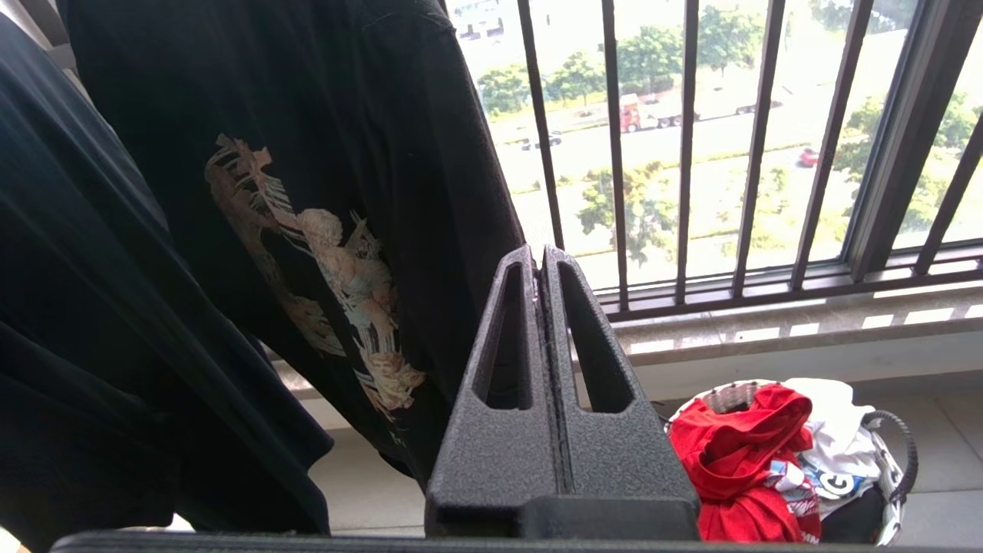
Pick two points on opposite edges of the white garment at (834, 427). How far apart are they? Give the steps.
True size ≈ 20.9 cm
Edge pixels: (824, 379), (850, 501)
Apparent size = √((850 − 824)² + (501 − 379)²) = 125 px
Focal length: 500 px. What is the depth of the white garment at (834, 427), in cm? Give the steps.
Depth = focal length × true size / apparent size = 500 × 20.9 / 125 = 83.6 cm
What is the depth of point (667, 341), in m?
1.156
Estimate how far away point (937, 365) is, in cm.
114.4
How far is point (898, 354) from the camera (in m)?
1.121
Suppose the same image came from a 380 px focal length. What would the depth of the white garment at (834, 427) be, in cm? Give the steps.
Depth = focal length × true size / apparent size = 380 × 20.9 / 125 = 63.5 cm
